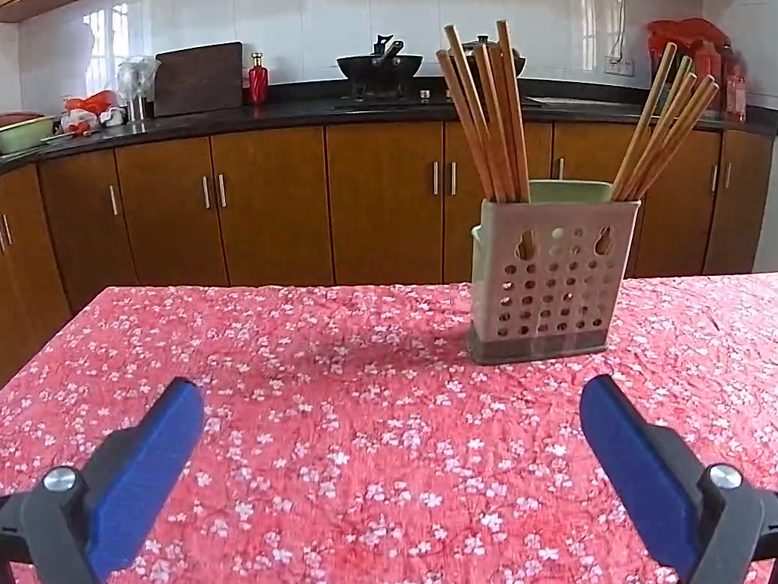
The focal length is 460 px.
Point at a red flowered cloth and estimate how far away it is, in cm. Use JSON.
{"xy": [393, 527], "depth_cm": 22.9}
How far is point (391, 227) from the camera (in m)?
1.537
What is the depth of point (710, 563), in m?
0.045
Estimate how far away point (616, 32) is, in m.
1.843
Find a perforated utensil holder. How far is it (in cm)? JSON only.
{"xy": [550, 258], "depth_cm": 34.5}
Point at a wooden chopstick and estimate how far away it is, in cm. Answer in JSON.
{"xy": [637, 144], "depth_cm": 30.6}
